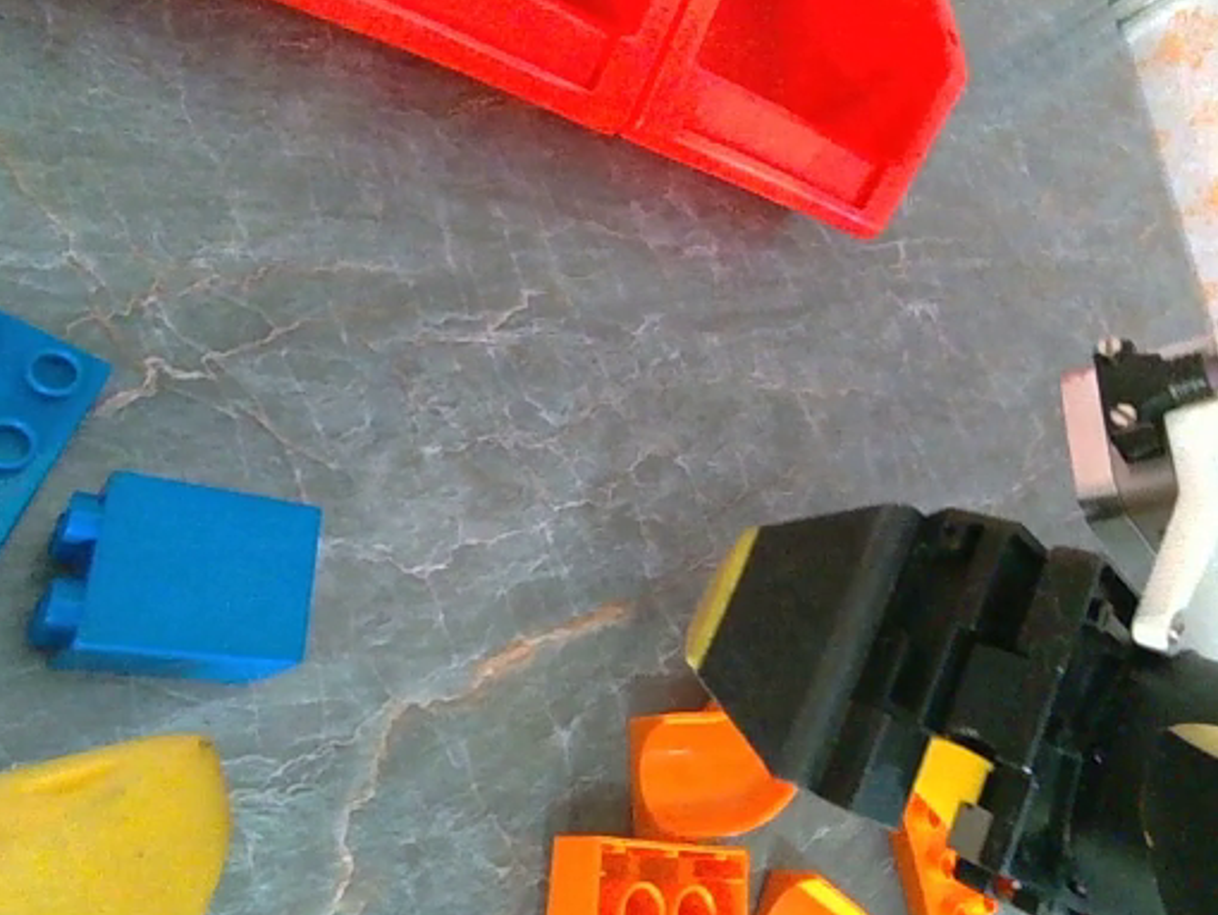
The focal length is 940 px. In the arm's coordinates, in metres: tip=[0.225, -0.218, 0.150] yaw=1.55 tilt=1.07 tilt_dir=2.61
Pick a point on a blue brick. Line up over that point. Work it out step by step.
Blue brick: at (180, 574)
Spot straight below the gripper: (232, 816)
Offset right in the picture ≈ -0.026 m
Offset up in the picture ≈ 0.039 m
Picture right, in the arm's axes = (cos(yaw), sin(yaw)) = (cos(1.55), sin(1.55)) = (0.021, 1.000)
Picture up, in the arm's axes = (-sin(yaw), cos(yaw)) = (-1.000, 0.021)
Move = offset right · picture right + offset up · picture up = -0.026 · (0.021, 1.000) + 0.039 · (-1.000, 0.021) = (-0.040, -0.025) m
Target = tip + move = (0.225, -0.218) + (-0.040, -0.025) = (0.185, -0.243) m
Distance to move = √((-0.040)² + (-0.025)²) = 0.047 m
Lined up before the move (within 0.02 m)? 0.047 ≥ 0.02, so no
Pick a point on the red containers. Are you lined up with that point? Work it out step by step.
Red containers: at (822, 72)
Spot straight below the gripper: (232, 816)
Offset right in the picture ≈ 0.170 m
Offset up in the picture ≈ 0.282 m
Picture right, in the arm's axes = (cos(yaw), sin(yaw)) = (cos(1.55), sin(1.55)) = (0.021, 1.000)
Picture up, in the arm's axes = (-sin(yaw), cos(yaw)) = (-1.000, 0.021)
Move = offset right · picture right + offset up · picture up = 0.170 · (0.021, 1.000) + 0.282 · (-1.000, 0.021) = (-0.278, 0.176) m
Target = tip + move = (0.225, -0.218) + (-0.278, 0.176) = (-0.053, -0.042) m
Distance to move = √((-0.278)² + 0.176²) = 0.329 m
Lined up (within 0.02 m)? 0.329 ≥ 0.02, so no
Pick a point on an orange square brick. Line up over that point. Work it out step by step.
Orange square brick: at (641, 911)
Spot straight below the gripper: (232, 816)
Offset right in the picture ≈ 0.090 m
Offset up in the picture ≈ -0.020 m
Picture right, in the arm's axes = (cos(yaw), sin(yaw)) = (cos(1.55), sin(1.55)) = (0.021, 1.000)
Picture up, in the arm's axes = (-sin(yaw), cos(yaw)) = (-1.000, 0.021)
Move = offset right · picture right + offset up · picture up = 0.090 · (0.021, 1.000) + (-0.020) · (-1.000, 0.021) = (0.022, 0.090) m
Target = tip + move = (0.225, -0.218) + (0.022, 0.090) = (0.247, -0.128) m
Distance to move = √(0.022² + 0.090²) = 0.093 m
Lined up before the move (within 0.02 m)? 0.093 ≥ 0.02, so no
